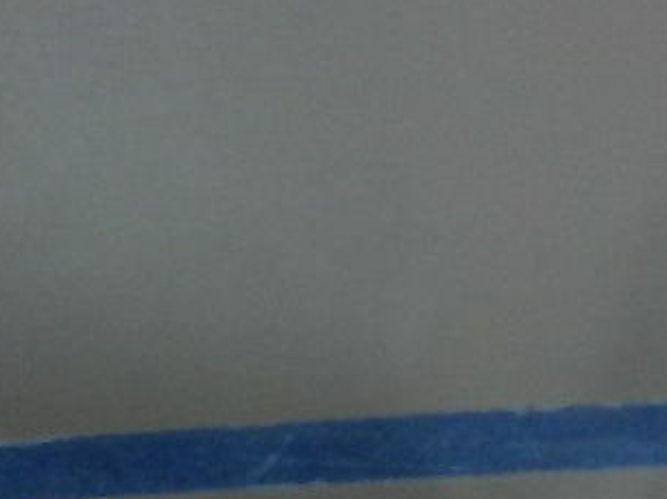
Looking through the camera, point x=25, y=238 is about 5.7 inches away.
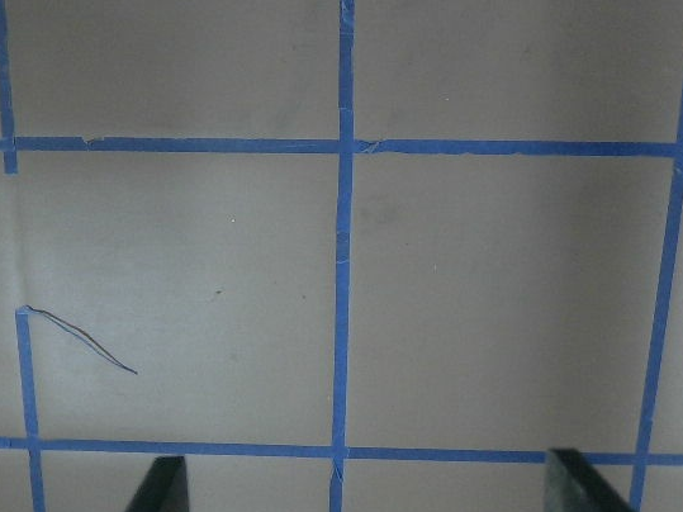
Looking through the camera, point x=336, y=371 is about 17.9 inches away.
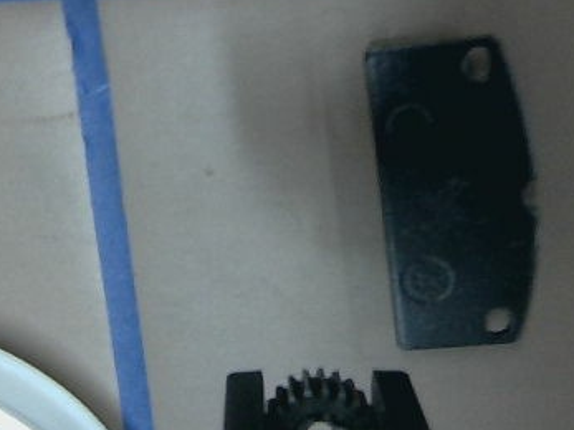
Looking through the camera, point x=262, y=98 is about 7.9 inches away.
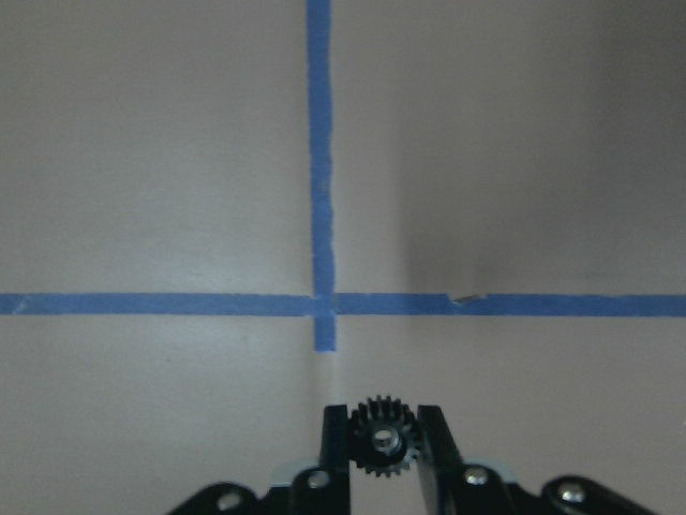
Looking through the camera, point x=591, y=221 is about 7.5 inches away.
